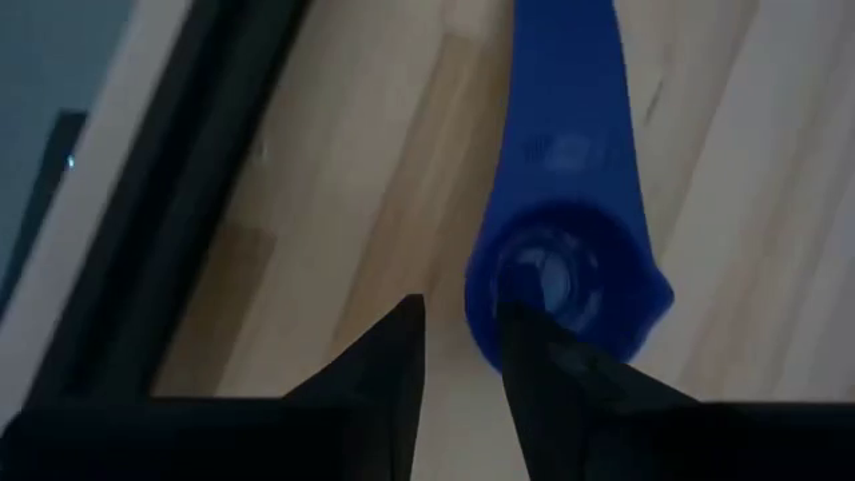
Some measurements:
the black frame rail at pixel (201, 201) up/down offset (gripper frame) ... 1 inch up
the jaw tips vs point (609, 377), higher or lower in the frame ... higher
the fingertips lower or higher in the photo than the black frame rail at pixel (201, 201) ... lower
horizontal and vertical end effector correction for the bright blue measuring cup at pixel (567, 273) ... 1 inch to the right; 0 inches up
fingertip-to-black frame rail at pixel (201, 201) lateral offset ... 3 inches to the left
